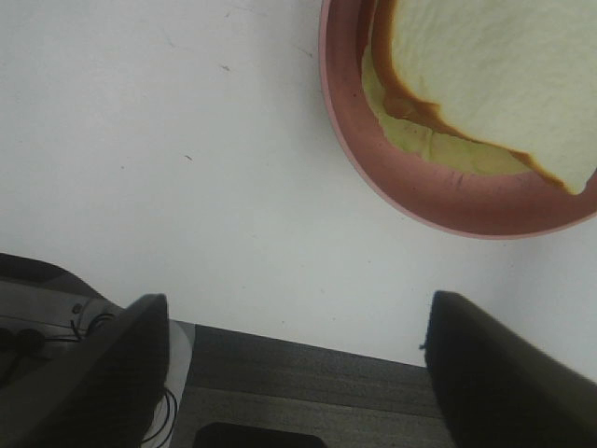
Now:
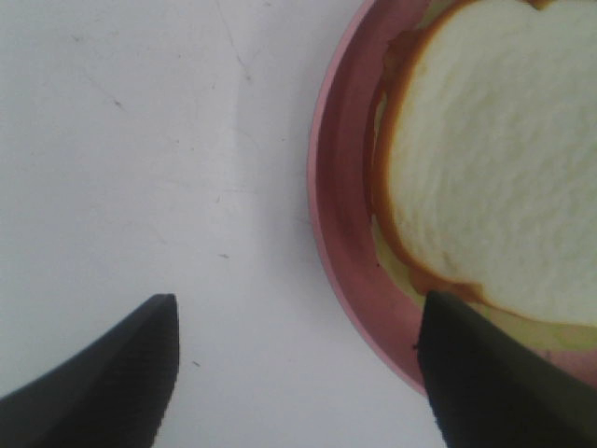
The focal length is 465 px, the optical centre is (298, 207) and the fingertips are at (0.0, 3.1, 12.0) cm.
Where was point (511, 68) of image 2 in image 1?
out of view
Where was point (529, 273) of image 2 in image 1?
[474, 101]
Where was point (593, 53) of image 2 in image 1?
out of view
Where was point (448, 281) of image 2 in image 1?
[417, 99]
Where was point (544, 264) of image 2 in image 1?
[486, 96]
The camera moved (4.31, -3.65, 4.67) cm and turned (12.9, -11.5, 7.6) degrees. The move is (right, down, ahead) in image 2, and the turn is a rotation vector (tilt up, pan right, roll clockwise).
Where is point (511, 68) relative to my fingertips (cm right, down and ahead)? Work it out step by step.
Match in image 1: out of view, so can't triangulate
Depth ≈ 14.7 cm
Right of the camera = (x − centre x) × depth ÷ focal length = (511 − 298) × 14.7 ÷ 465 = 6.7 cm
Down from the camera = (y − centre y) × depth ÷ focal length = (68 − 207) × 14.7 ÷ 465 = -4.4 cm
From the fingertips = (right, down, depth) − fingertips = (6.7, -4.4, 14.7) − (0.0, 3.1, 12.0) = (6.7, -7.5, 2.7) cm
Between the fingers? no
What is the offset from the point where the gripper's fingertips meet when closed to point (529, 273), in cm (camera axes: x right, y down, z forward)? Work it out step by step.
Match in image 1: (474, 101)
Lens distortion: small
Corrected for the turn = (474, 101) rotated by (-12.9, 11.5, -7.6) degrees = (573, 172)
Shift in y = 172 − 273 = -101 px
Pixels from centre = 172 − 207 = -35 px
Depth = (focal length × move down − pixels from centre × move ahead) ÷ shift = (465 × (-3.65) − (-35) × 4.67) ÷ (-101) = (-1697.25 − (-163.45)) ÷ (-101) = -1533.8 ÷ (-101) = 15.2 cm
Right of the camera = (x − centre x) × depth ÷ focal length = (529 − 298) × 15.2 ÷ 465 = 7.6 cm
Down from the camera = (y − centre y) × depth ÷ focal length = (273 − 207) × 15.2 ÷ 465 = 2.2 cm
From the fingertips = (right, down, depth) − fingertips = (7.6, 2.2, 15.2) − (0.0, 3.1, 12.0) = (7.6, -0.9, 3.2) cm
Between the fingers? no
